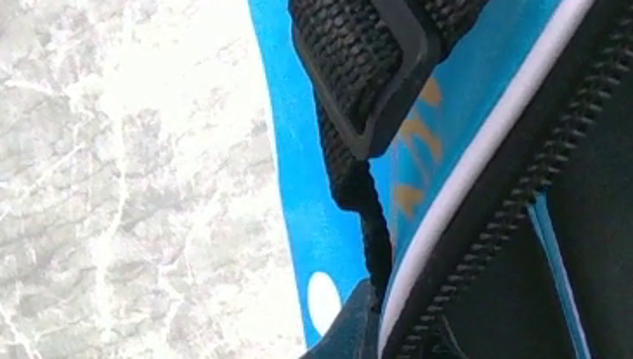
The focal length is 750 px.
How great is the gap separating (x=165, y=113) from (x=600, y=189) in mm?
161

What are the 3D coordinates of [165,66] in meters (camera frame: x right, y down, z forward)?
(-0.053, -0.040, 0.283)

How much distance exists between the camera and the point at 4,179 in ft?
1.002

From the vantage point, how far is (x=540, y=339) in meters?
0.276

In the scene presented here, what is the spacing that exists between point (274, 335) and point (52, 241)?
0.094 m

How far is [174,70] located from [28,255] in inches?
3.87

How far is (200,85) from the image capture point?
0.283 metres

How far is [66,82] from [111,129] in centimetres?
2.2

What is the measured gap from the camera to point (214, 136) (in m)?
0.289

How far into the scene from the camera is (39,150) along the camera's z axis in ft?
0.983

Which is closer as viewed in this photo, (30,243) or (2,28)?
(2,28)

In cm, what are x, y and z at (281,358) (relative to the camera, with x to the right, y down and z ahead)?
(-1.3, 7.4, 31.5)

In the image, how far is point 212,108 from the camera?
285mm

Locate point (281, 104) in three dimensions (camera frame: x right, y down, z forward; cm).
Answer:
(-1.1, -2.7, 27.7)

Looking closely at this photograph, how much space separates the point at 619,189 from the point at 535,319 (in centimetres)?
6.0

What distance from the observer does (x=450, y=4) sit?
9.3 cm

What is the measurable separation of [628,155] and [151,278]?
190 mm

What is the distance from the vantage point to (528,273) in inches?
10.59

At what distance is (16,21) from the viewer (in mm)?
285
